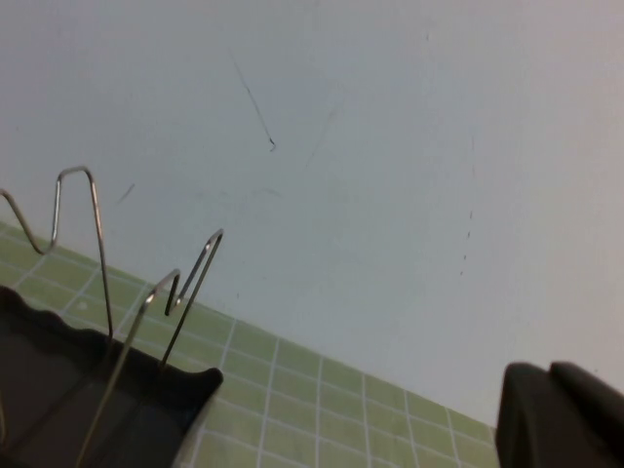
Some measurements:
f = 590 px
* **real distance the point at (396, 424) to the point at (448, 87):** 31.9 cm
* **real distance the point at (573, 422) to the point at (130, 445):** 38.3 cm
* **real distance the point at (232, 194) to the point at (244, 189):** 1.3 cm
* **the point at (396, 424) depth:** 57.6 cm
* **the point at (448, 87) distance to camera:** 51.1 cm
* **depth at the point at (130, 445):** 41.7 cm
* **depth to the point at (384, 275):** 58.8 cm
